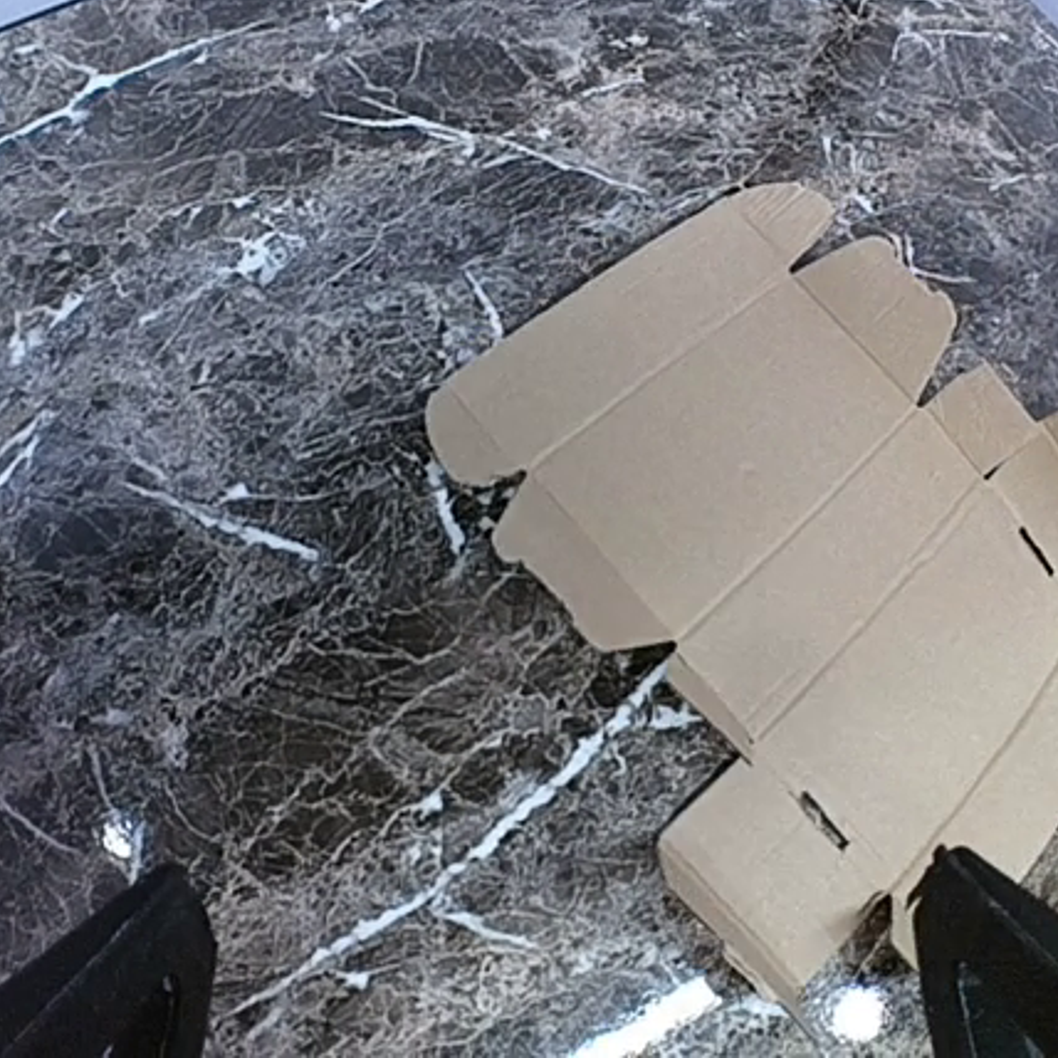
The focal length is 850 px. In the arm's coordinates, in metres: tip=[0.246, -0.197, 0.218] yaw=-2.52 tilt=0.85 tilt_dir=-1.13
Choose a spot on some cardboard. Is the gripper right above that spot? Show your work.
Cardboard: pixel (868, 569)
Spot straight below the gripper: (449, 853)
Offset right in the picture ≈ 0.179 m
Offset up in the picture ≈ 0.112 m
Picture right, in the arm's axes = (cos(yaw), sin(yaw)) = (cos(-2.52), sin(-2.52)) = (-0.813, -0.582)
Picture up, in the arm's axes = (-sin(yaw), cos(yaw)) = (0.582, -0.813)
Move = offset right * picture right + offset up * picture up = 0.179 * (-0.813, -0.582) + 0.112 * (0.582, -0.813) = (-0.080, -0.195) m
Goal = tip + move = (0.246, -0.197) + (-0.080, -0.195) = (0.166, -0.392) m
Length of the move = sqrt((-0.080)^2 + (-0.195)^2) = 0.211 m
Lined up (within 0.02 m)? 0.211 >= 0.02, so no
